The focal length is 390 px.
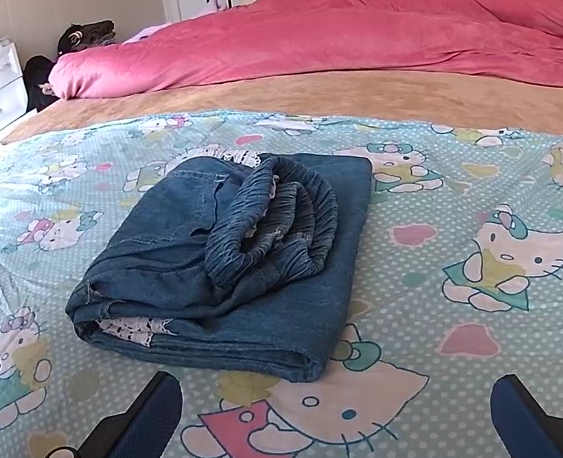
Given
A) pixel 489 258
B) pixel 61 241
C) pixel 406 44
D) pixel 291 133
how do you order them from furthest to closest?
pixel 406 44 > pixel 291 133 > pixel 61 241 > pixel 489 258

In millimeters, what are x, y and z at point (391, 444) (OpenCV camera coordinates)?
(49, 99, 152)

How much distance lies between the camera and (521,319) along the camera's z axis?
0.201 metres

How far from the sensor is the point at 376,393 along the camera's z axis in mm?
177

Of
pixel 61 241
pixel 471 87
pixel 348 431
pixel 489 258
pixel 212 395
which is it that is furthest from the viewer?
pixel 471 87

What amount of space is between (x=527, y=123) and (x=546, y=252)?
0.309 m

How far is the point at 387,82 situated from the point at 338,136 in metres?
0.266

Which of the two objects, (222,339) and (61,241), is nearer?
(222,339)

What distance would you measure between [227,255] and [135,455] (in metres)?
0.140

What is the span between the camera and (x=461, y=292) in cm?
22.9

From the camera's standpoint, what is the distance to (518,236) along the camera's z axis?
264 mm

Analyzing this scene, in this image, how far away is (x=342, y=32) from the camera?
72.0 cm

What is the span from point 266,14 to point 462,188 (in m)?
0.731

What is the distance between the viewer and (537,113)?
493 millimetres

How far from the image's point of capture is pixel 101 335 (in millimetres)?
235

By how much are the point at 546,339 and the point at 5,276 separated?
48.3cm

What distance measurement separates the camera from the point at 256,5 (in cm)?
104.3

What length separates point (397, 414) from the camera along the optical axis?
0.164m

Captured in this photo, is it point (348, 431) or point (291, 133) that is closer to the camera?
point (348, 431)

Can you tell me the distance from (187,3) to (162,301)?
3.654m

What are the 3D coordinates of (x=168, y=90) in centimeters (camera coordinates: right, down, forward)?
(-25.5, -30.8, 79.5)

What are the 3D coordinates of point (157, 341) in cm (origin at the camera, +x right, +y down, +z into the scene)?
(-7.7, 6.6, 21.9)

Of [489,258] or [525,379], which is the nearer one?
[525,379]
